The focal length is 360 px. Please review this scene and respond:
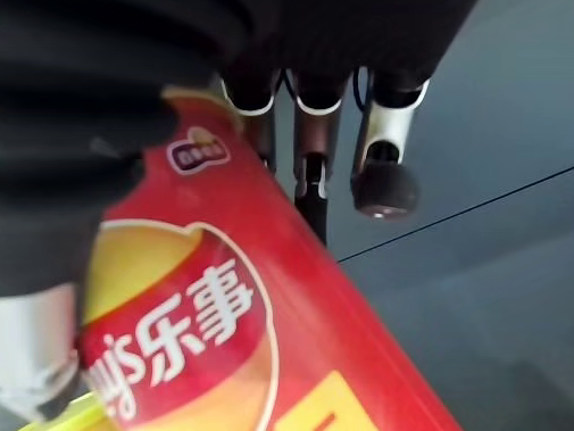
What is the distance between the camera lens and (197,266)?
0.07 meters

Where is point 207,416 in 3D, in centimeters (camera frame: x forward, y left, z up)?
(6.7, 1.6, -3.9)

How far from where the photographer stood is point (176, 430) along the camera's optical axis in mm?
67

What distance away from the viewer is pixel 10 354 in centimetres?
5.9

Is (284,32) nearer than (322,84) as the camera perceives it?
Yes

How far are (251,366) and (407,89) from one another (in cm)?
8.5

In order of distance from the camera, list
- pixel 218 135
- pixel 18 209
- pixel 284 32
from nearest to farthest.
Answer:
pixel 18 209
pixel 284 32
pixel 218 135

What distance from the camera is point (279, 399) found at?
67mm

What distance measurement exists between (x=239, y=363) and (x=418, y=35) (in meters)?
0.07

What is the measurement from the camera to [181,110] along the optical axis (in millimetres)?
86

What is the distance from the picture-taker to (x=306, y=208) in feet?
0.47

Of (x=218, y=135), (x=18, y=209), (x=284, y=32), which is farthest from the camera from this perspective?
(x=218, y=135)

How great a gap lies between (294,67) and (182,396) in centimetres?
7.1

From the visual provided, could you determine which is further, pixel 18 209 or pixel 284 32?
pixel 284 32

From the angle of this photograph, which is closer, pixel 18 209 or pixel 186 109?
pixel 18 209

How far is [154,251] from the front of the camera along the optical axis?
0.07 meters

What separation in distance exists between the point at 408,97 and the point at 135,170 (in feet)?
0.27

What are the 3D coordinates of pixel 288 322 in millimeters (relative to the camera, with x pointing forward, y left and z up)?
(73, 0, -22)

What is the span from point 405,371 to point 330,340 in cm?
2.1

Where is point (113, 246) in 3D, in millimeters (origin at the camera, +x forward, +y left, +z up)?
(72, 35, -6)

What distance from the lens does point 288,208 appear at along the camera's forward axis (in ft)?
0.29

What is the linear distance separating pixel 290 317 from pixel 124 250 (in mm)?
37

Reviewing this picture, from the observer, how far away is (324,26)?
6.7cm
